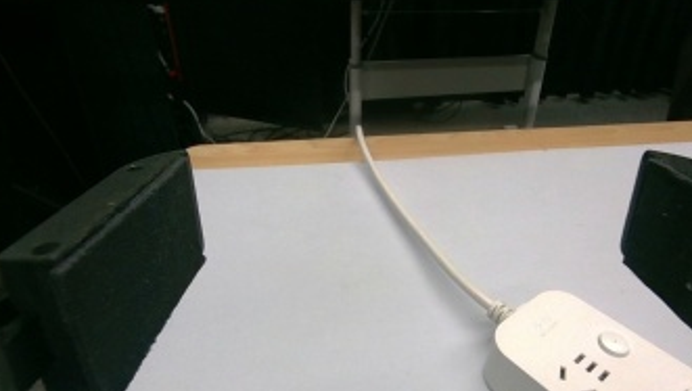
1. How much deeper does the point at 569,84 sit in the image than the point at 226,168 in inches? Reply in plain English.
Something like 83.6 inches.
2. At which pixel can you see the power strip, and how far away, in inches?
613,377, 8.3 inches
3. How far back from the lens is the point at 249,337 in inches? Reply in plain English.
11.1 inches or so.
